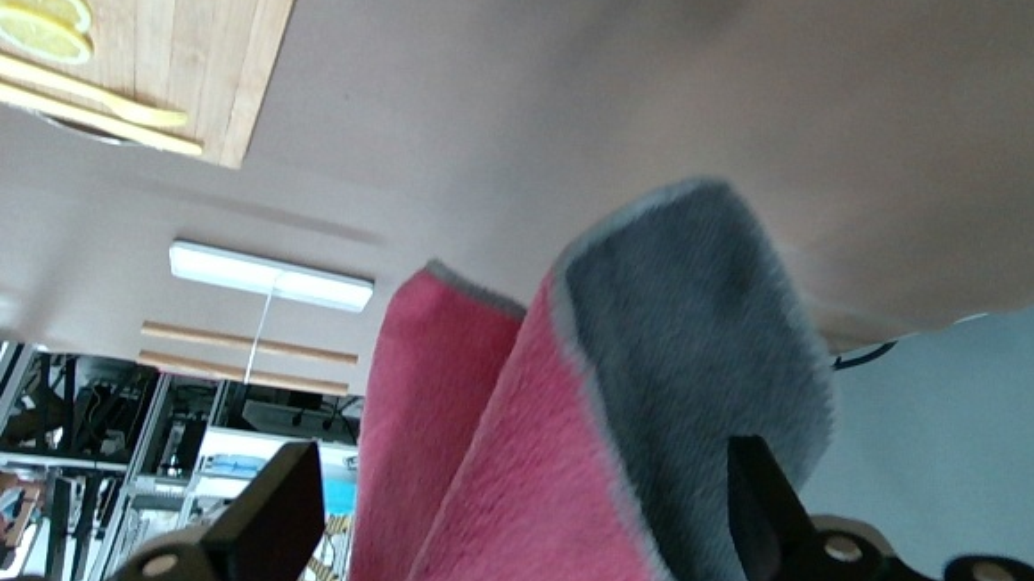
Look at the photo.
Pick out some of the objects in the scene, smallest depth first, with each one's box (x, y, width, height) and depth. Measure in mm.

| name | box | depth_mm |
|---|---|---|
| yellow lemon slice | [0, 4, 93, 60] | 460 |
| wooden utensil | [0, 80, 203, 77] | 524 |
| wooden utensil | [0, 52, 187, 76] | 528 |
| wooden stick | [141, 321, 219, 44] | 777 |
| wooden stick | [137, 349, 212, 47] | 850 |

